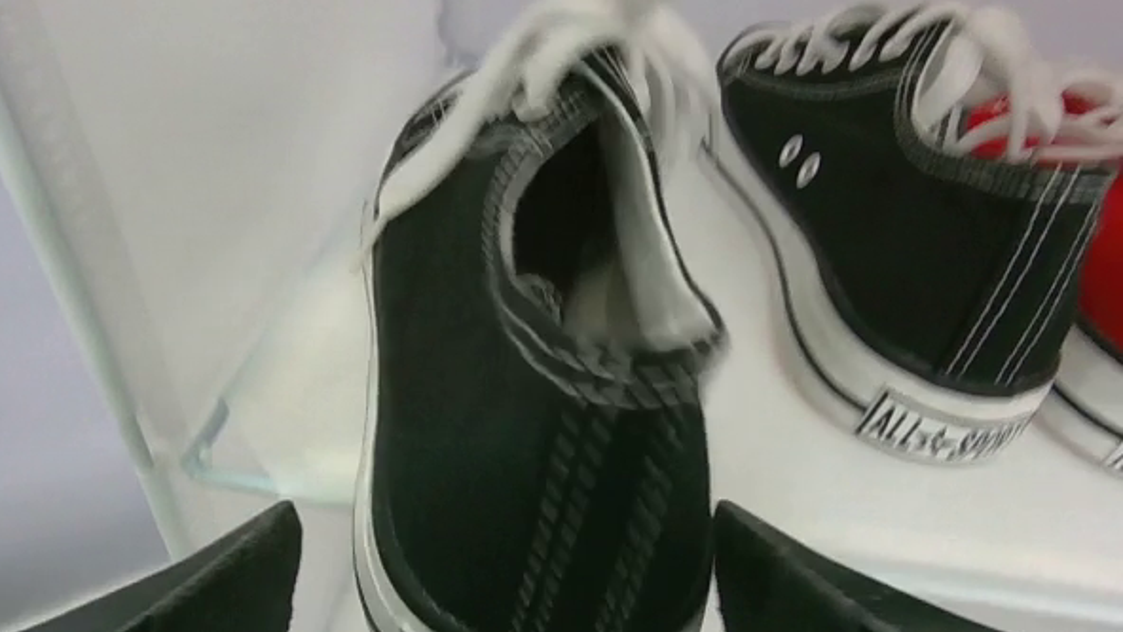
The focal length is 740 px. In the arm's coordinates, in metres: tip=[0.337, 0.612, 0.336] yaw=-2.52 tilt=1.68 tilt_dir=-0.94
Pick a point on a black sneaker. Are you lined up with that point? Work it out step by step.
Black sneaker: pixel (926, 255)
Spot straight below the gripper: (498, 559)
Gap right in the image ≈ 0.096 m
Gap up in the image ≈ 0.055 m
Image right, in the arm's axes = (cos(yaw), sin(yaw)) = (cos(-2.52), sin(-2.52)) = (-0.813, -0.582)
Image up, in the arm's axes = (-sin(yaw), cos(yaw)) = (0.582, -0.813)
Move = gap right × image right + gap up × image up = 0.096 × (-0.813, -0.582) + 0.055 × (0.582, -0.813) = (-0.046, -0.101) m
Goal = tip + move = (0.337, 0.612) + (-0.046, -0.101) = (0.291, 0.511) m
Length of the move = √((-0.046)² + (-0.101)²) = 0.111 m
Lined up (within 0.02 m)? 0.111 ≥ 0.02, so no
